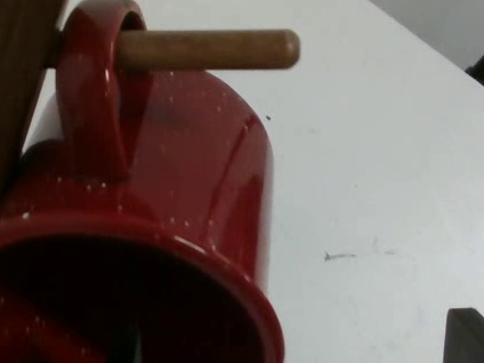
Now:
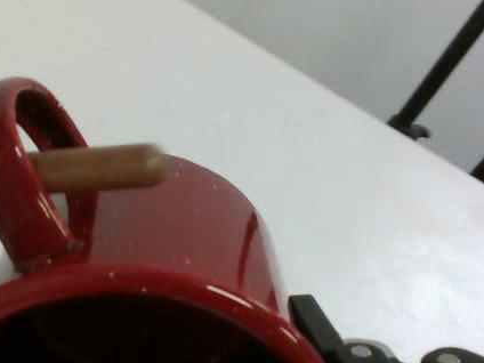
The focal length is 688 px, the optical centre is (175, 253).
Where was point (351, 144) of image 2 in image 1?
[431, 88]
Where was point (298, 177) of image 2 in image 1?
[378, 115]
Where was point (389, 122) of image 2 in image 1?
[467, 74]
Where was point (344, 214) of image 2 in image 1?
[419, 154]
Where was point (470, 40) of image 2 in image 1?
out of view
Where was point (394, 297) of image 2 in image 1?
[462, 237]
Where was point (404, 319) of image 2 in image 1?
[470, 258]
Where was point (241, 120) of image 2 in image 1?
[326, 55]
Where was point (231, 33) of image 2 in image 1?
out of view
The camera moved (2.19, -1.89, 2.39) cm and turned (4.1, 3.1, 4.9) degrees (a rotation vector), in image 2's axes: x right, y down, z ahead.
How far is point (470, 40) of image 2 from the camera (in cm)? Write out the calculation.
Same point in image 1: out of view, so can't triangulate
Depth by eye ~ 57.3 cm
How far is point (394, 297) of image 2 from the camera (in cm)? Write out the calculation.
Same point in image 1: (462, 237)
Lens distortion: small
With the camera's turn undone = (462, 237) rotated by (-4.1, -3.1, -4.9) degrees = (419, 264)
Parallax in y = 264 - 297 = -33 px
Pixels from centre = 264 - 253 = 11 px
Depth = (focal length * move down - pixels from centre * move ahead) / parallax = (688 * (-1.89) - 11 * 2.39) / (-33) = (-1300.32 - 26.29) / (-33) = -1326.61 / (-33) = 40.2 cm
